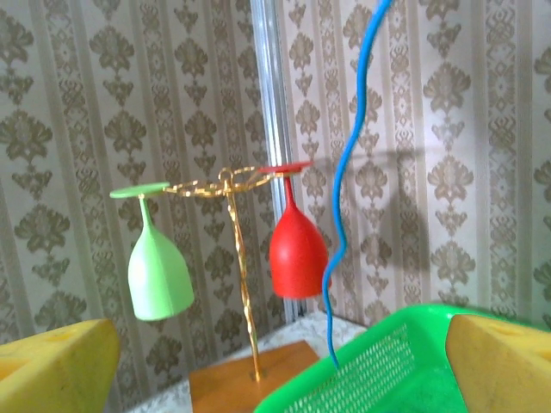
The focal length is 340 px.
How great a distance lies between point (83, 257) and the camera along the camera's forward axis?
0.526m

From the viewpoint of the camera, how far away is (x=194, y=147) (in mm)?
643

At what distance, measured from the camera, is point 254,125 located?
0.732 meters

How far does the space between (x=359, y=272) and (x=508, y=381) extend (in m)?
0.624

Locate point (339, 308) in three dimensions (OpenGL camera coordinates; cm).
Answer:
(13.5, -22.4, -73.6)

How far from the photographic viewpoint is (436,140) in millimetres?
517

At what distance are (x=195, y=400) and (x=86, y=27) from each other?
0.591 m

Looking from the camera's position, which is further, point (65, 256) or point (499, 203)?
point (65, 256)

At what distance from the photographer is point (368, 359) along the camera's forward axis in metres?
0.447

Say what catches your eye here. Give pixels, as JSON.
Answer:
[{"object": "blue cable", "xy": [342, 169]}]

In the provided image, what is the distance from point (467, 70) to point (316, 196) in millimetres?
360

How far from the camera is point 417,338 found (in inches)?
20.06

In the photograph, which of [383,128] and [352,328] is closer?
[383,128]

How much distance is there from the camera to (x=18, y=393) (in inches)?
2.39

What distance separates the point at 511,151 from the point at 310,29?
0.427 m

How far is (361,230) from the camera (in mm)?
657

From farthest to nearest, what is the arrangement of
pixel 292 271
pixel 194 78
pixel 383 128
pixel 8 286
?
pixel 194 78 > pixel 383 128 > pixel 8 286 > pixel 292 271

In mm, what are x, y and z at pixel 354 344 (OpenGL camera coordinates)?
(101, -183, -443)
